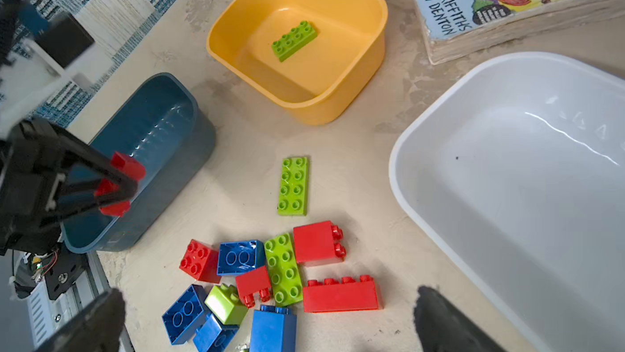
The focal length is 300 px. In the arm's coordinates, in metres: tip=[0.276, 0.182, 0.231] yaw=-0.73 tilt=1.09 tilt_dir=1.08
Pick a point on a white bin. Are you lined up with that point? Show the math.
White bin: at (539, 177)
Where the gripper would land if lowered vertically: (375, 335)
Gap right in the image ≈ 0.159 m
Gap up in the image ≈ 0.107 m
Image right, in the arm's axes = (cos(yaw), sin(yaw)) = (cos(-0.73), sin(-0.73)) = (0.745, -0.667)
Image up, in the arm's axes = (-sin(yaw), cos(yaw)) = (0.667, 0.745)
Move = gap right × image right + gap up × image up = 0.159 × (0.745, -0.667) + 0.107 × (0.667, 0.745) = (0.190, -0.026) m
Target = tip + move = (0.276, 0.182) + (0.190, -0.026) = (0.466, 0.156) m
Length of the move = √(0.190² + (-0.026)²) = 0.192 m
Lined up (within 0.02 m)? 0.192 ≥ 0.02, so no
